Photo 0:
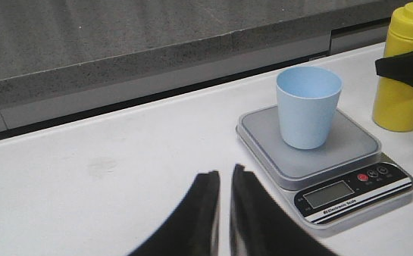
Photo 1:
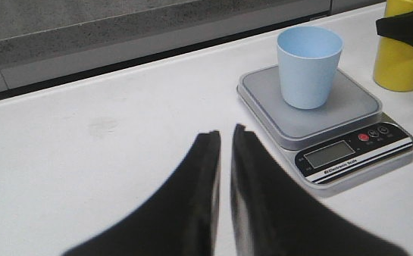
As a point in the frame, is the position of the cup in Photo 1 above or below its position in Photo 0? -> above
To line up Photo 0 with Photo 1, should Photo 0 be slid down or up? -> up
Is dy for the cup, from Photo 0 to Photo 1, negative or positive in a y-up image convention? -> positive
